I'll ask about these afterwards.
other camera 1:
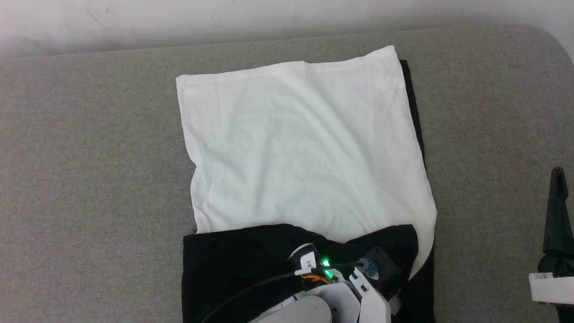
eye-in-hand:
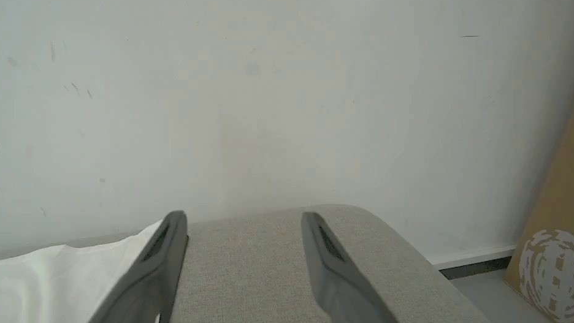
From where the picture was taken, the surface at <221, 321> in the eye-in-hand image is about 26.5 centimetres away.
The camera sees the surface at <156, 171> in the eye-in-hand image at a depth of 51.1 centimetres.
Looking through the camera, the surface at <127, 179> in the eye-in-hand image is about 50.3 centimetres away.
